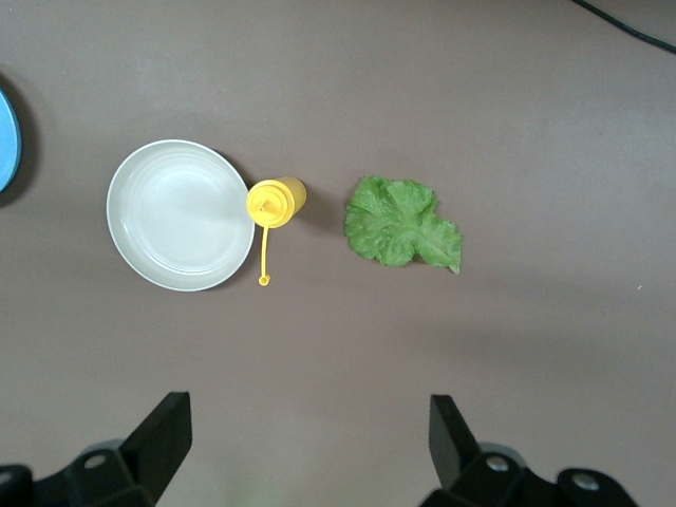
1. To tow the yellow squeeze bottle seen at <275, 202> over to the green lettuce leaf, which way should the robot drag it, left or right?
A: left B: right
B
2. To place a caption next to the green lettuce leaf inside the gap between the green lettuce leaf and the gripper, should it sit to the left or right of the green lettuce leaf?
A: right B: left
B
